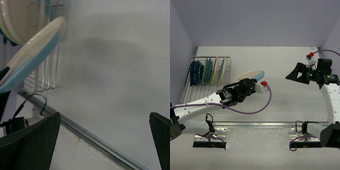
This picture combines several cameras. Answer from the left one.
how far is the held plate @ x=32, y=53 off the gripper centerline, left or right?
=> Roughly 12.8 cm left for the held plate @ x=32, y=53.
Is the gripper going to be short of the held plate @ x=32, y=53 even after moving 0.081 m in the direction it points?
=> Yes
